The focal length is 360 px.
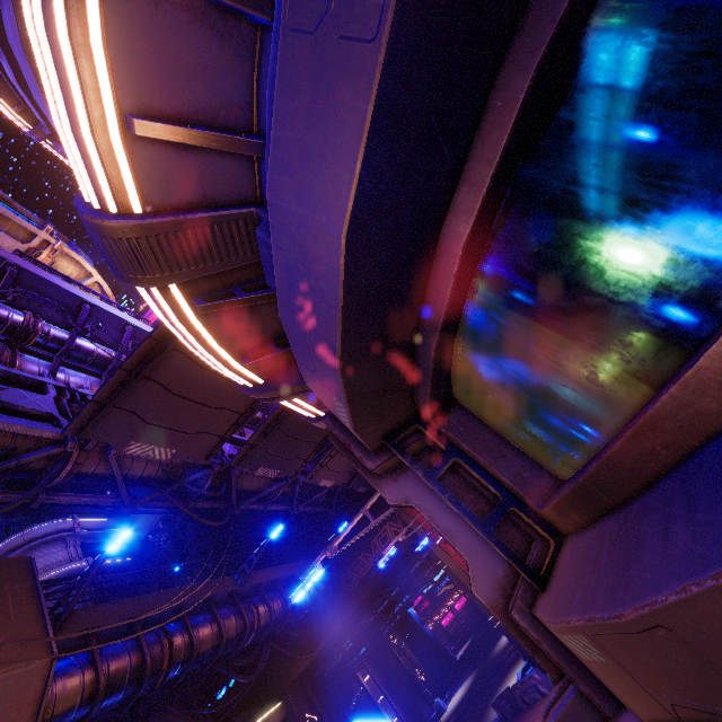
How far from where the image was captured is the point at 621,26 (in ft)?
4.53

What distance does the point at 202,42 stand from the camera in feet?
6.89

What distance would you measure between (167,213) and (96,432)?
278 inches

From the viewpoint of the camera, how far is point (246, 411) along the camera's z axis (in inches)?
415

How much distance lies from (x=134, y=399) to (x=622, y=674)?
28.7 ft

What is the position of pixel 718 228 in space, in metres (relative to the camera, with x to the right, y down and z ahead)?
(1.28, -0.48, 1.29)

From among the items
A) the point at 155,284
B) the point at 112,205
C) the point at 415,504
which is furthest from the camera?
the point at 415,504

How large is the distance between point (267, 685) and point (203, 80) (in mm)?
31289

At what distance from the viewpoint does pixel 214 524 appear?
472 inches

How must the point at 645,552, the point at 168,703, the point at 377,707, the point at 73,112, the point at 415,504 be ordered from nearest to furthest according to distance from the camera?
the point at 645,552 → the point at 73,112 → the point at 415,504 → the point at 168,703 → the point at 377,707

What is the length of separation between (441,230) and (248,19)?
173 cm

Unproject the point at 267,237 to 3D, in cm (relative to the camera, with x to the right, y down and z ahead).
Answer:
(-62, -82, 240)

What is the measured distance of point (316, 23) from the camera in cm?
144

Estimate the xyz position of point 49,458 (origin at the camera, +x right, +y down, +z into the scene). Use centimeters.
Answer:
(-773, 242, 895)

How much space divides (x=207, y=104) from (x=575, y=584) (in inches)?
139

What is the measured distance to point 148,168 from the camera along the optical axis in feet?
7.79

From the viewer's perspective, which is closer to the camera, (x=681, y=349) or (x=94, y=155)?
(x=681, y=349)

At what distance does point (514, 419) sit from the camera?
2.45m

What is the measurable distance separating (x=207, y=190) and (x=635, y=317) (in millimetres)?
2710

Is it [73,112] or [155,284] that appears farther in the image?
[155,284]

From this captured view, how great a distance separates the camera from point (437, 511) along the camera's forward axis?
3443 millimetres

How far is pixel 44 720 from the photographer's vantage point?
29.3ft
